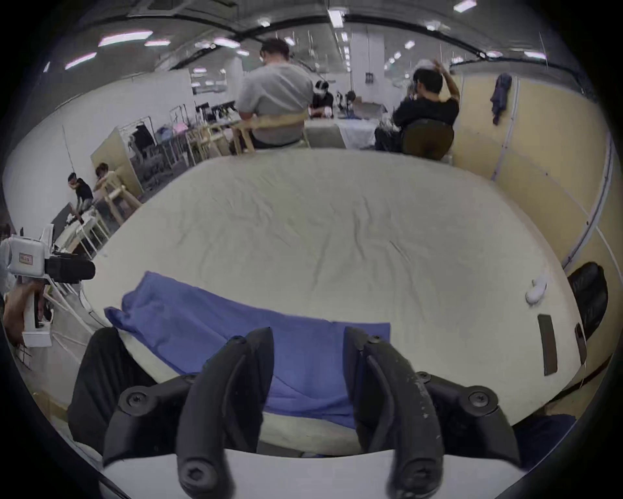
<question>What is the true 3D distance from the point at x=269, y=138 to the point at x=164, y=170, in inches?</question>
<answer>Somewhere around 140.1 inches.</answer>
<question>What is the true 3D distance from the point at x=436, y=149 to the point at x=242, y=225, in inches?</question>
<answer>Somewhere around 54.8 inches.</answer>
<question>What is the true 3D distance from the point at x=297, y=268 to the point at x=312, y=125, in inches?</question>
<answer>Somewhere around 74.2 inches.</answer>
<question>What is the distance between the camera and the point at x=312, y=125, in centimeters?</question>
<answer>Its depth is about 167.2 centimeters.</answer>
